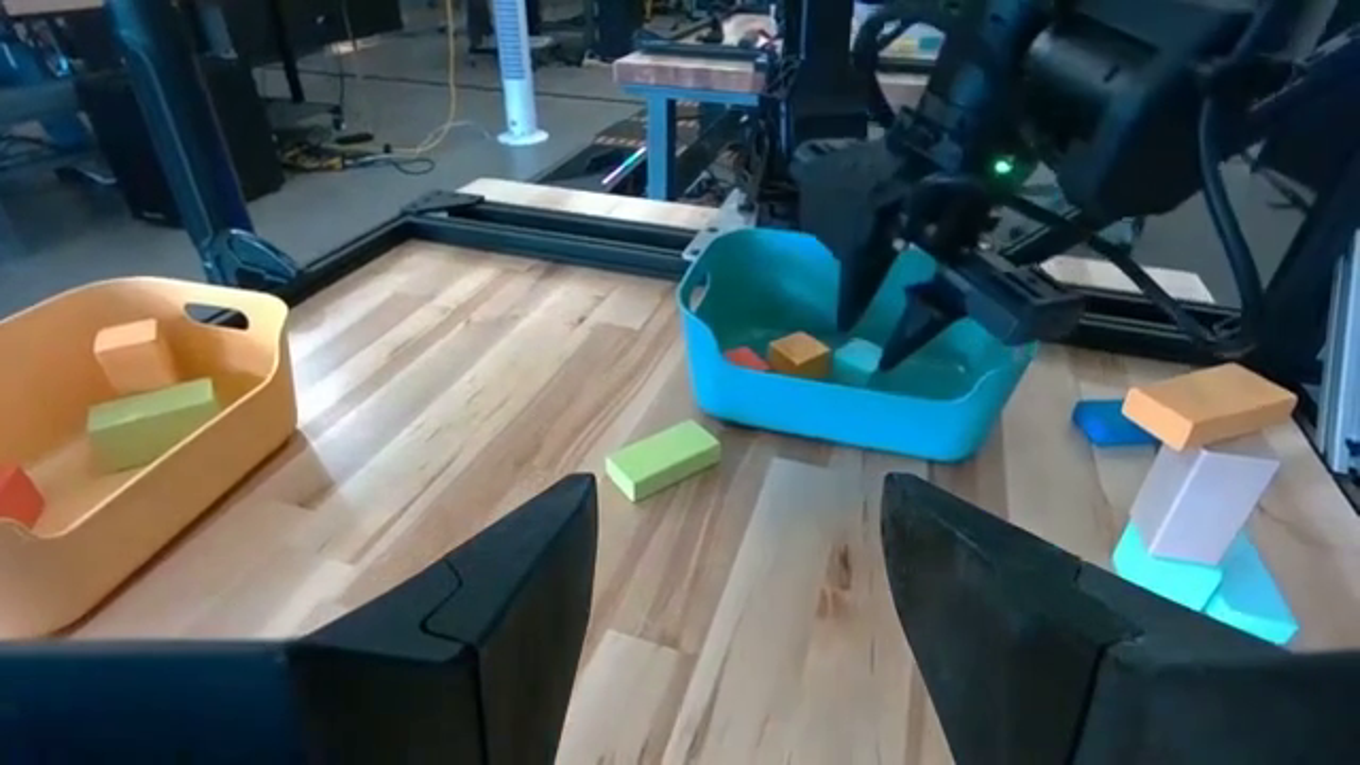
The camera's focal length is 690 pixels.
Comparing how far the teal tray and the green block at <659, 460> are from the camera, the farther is the teal tray.
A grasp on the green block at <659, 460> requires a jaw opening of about 0.031 metres.
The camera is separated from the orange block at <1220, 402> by 0.281 metres.
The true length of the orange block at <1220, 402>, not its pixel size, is 0.064 metres.
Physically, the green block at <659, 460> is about 0.061 metres in length.
